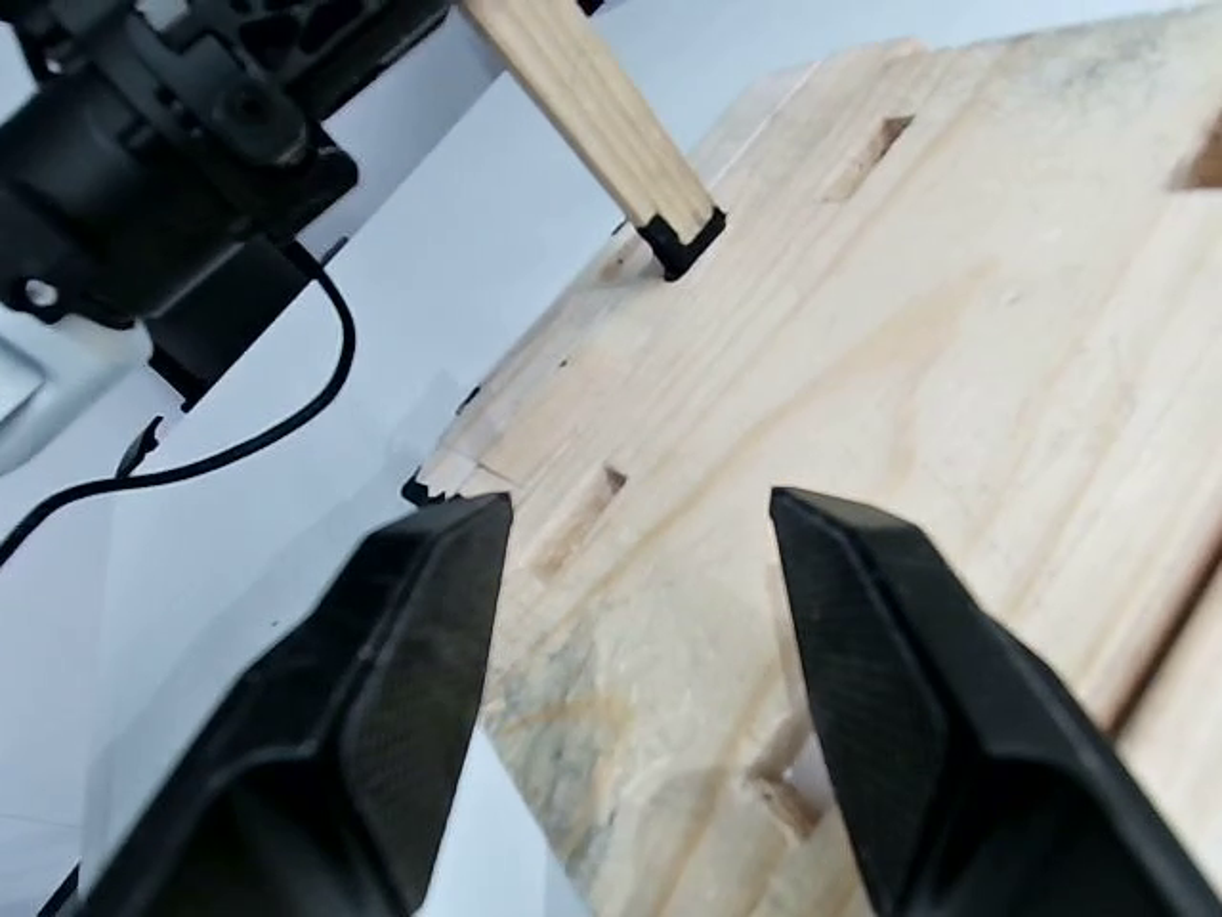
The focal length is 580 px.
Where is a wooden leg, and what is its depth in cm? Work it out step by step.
Position in the image: (573, 85)
Opposite edges: (568, 140), (636, 88)
Size in pixels = sqrt((636 - 568)**2 + (140 - 88)**2) = 86 px
Actual size ~ 2.7 cm
Depth = focal length * actual size / size in pixels = 580 * 2.7 / 86 = 18.2 cm
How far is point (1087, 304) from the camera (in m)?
0.109
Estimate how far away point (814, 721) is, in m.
0.087
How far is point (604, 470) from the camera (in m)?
0.167
